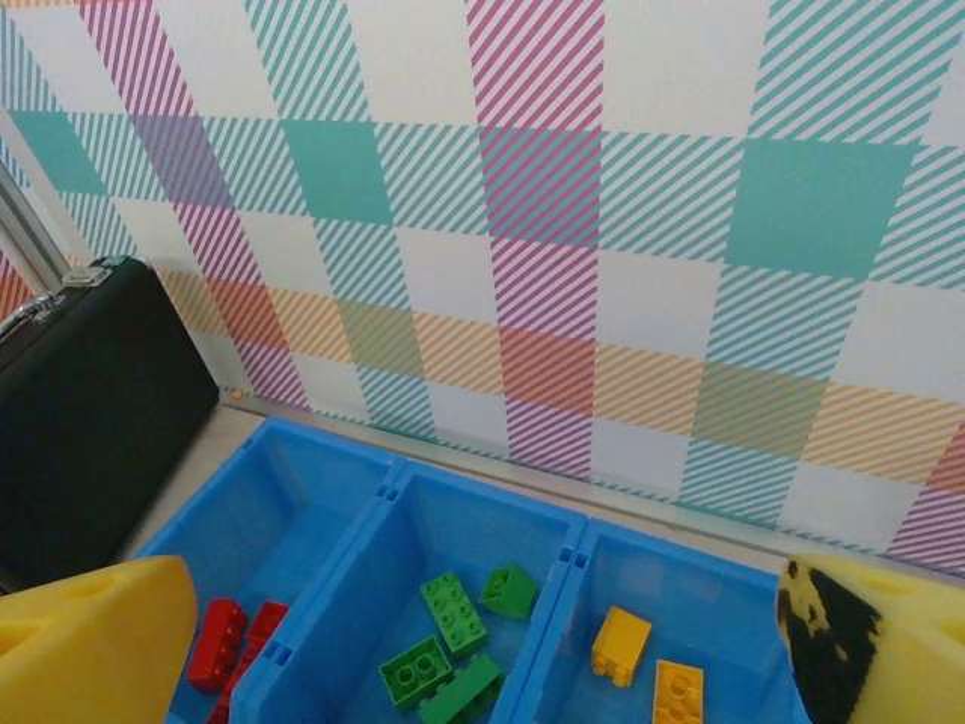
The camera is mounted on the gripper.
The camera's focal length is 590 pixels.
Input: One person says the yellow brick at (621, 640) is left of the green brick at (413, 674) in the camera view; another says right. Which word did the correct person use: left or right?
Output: Right
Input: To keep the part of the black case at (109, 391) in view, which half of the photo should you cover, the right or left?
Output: Right
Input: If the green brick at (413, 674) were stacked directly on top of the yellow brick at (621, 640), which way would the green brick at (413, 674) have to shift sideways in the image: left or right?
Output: Right
